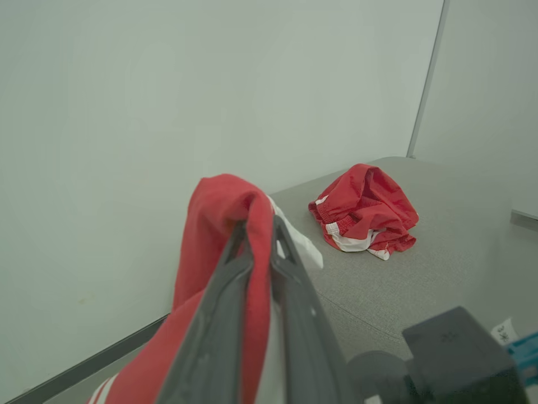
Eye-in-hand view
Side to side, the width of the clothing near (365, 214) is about 18cm.
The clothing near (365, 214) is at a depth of 51cm.
